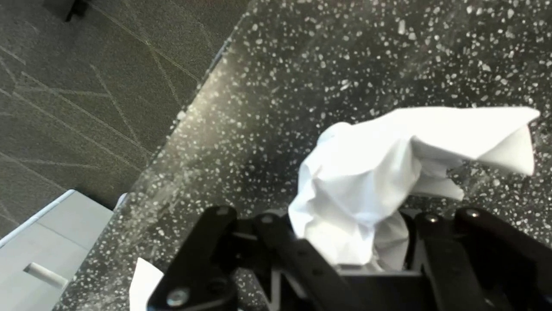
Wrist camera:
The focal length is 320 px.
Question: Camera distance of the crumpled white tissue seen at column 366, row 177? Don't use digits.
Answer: eleven centimetres

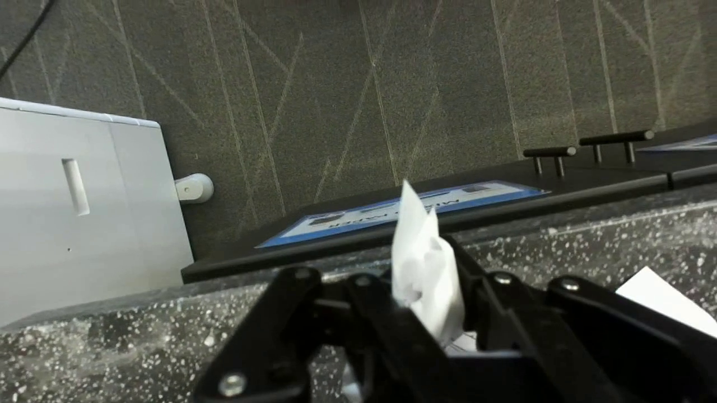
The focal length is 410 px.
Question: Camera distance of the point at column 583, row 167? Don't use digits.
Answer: fifty-two centimetres

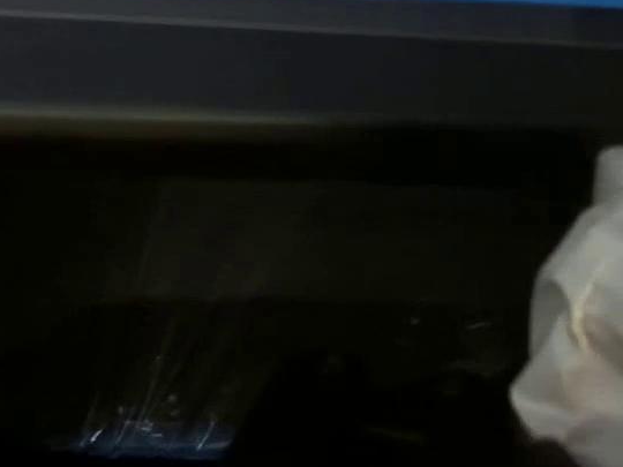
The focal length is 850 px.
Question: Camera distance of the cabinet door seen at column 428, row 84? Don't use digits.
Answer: thirteen centimetres

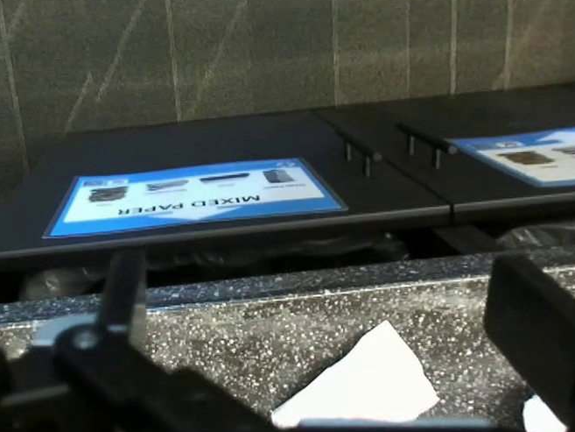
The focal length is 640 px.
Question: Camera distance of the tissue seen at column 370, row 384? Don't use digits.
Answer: forty-two centimetres

